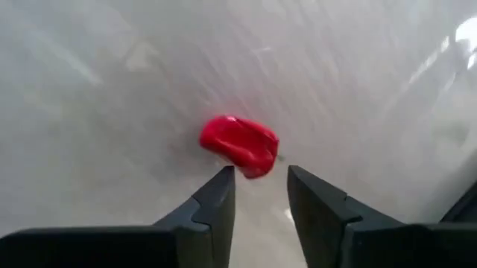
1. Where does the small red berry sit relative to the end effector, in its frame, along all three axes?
1.2 cm to the left / 1.2 cm up / 0.6 cm forward
